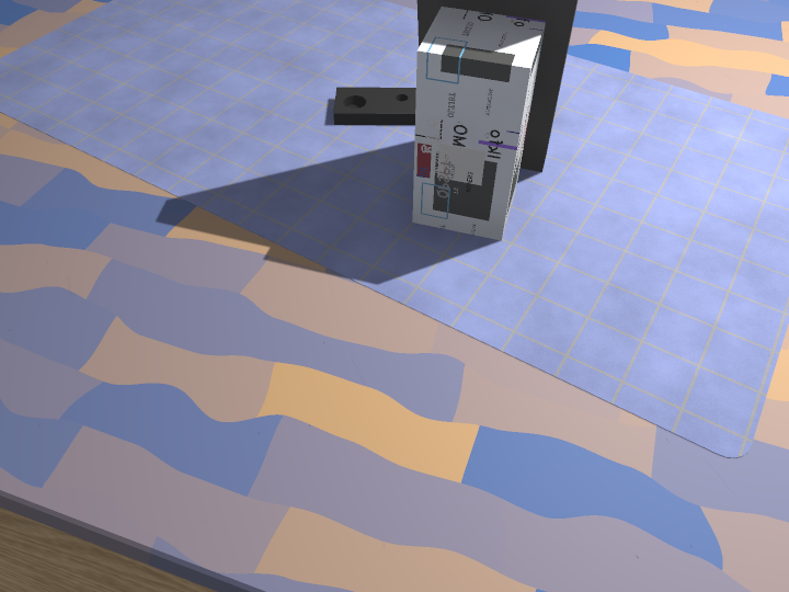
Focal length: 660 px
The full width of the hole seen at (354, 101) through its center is 19 mm.
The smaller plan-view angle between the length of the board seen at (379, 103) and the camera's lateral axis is 1 deg.
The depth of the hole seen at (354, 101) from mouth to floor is 9 mm.
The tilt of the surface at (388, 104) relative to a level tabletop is 0 deg.
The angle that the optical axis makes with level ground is 49 deg.
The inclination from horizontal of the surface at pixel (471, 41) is 0 deg.
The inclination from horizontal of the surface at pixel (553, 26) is 78 deg.
